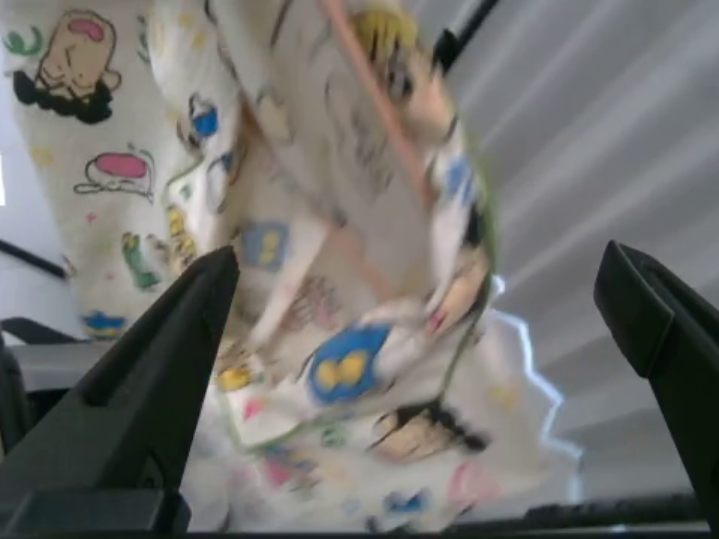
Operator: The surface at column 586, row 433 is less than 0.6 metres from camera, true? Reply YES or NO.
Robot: NO.
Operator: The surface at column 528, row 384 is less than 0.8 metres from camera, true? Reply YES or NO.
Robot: NO.
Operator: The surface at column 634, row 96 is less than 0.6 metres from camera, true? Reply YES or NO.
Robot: NO.
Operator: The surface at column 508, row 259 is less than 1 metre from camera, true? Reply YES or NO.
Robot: NO.
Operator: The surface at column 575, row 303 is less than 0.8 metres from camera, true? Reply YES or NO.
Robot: NO.
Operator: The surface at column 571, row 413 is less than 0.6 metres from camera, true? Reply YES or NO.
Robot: NO.
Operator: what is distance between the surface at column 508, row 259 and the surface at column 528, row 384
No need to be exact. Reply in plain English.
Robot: The distance from the surface at column 508, row 259 to the surface at column 528, row 384 is 0.4 metres.
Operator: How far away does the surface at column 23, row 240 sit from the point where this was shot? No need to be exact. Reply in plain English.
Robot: The surface at column 23, row 240 is at a depth of 1.1 metres.
